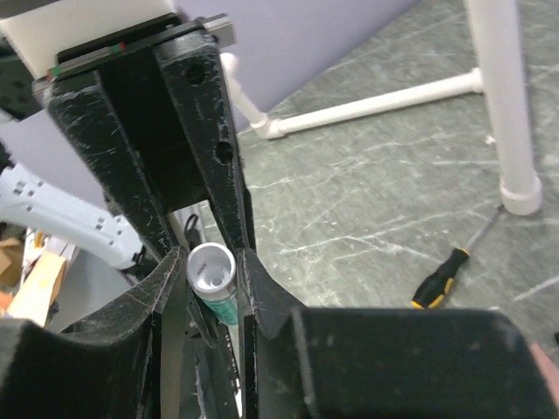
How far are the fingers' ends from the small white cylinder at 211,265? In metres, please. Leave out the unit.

0.005

